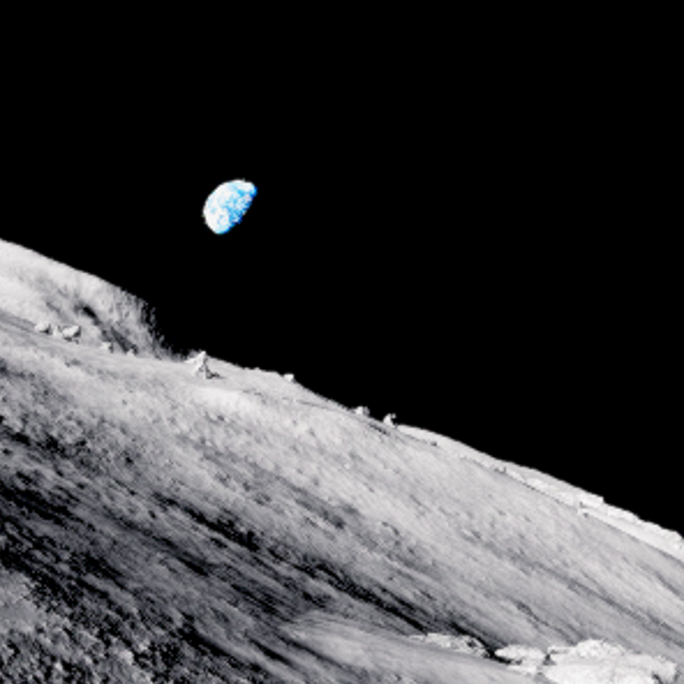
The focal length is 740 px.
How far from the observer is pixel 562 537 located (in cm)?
7080

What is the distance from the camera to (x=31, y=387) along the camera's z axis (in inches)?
2024

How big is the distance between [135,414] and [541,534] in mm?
37559

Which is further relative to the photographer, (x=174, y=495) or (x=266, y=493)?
(x=266, y=493)

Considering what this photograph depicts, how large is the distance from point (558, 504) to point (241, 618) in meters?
76.9

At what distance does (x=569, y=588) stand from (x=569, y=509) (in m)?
27.7

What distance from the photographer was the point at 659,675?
8.82 metres

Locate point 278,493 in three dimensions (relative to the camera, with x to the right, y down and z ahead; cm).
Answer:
(-445, 1013, 4938)

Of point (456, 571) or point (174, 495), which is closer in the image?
point (174, 495)

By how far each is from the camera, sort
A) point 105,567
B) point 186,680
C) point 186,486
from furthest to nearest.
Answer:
point 186,486 > point 105,567 > point 186,680

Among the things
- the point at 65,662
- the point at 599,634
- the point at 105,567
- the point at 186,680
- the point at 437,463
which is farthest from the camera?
the point at 437,463

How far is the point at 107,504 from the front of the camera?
58.5 feet

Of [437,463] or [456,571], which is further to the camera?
[437,463]

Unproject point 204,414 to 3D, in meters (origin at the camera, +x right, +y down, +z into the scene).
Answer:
(-13.70, 7.21, 71.50)

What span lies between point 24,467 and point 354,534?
2983 centimetres

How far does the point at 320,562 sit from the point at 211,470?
1854cm

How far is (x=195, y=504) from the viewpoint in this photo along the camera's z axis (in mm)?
32076

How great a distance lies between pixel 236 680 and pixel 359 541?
126 ft

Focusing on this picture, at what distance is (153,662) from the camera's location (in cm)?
549

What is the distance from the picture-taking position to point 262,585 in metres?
15.3

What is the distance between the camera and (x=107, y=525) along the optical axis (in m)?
12.9

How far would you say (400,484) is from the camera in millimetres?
68285

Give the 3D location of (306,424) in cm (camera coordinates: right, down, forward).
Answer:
(-410, 868, 7768)
